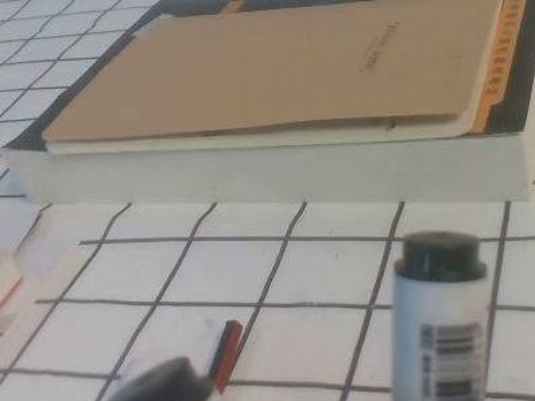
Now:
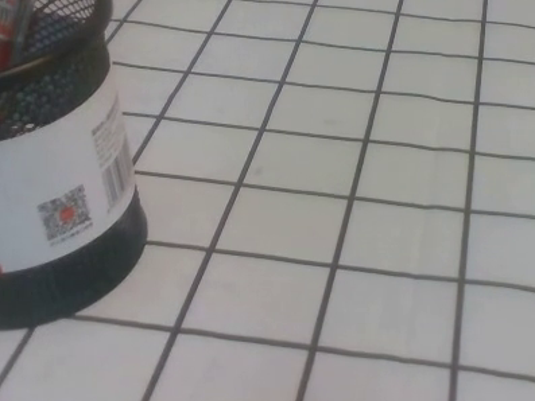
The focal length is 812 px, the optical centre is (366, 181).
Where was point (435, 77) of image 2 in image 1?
out of view
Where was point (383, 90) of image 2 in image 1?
out of view
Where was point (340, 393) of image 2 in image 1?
out of view
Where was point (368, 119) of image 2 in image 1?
out of view
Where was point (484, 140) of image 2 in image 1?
out of view
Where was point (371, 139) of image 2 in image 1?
out of view
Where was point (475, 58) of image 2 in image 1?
out of view
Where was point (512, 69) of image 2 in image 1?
out of view
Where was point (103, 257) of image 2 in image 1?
out of view
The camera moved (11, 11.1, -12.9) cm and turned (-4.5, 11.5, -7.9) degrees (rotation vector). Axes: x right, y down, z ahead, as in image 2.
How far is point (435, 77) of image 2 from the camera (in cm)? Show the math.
In image 1: out of view, so can't triangulate
Depth by eye ~ 40.4 cm
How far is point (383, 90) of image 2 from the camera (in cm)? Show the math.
In image 1: out of view, so can't triangulate
Depth by eye ~ 39.3 cm
